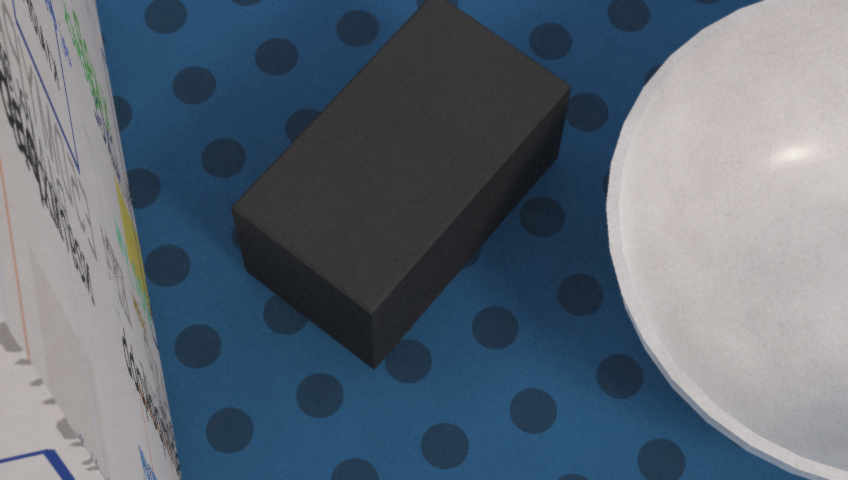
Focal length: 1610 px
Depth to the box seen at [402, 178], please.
39.6 cm
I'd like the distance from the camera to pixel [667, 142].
41.6 cm
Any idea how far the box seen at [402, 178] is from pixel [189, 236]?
7.1 cm
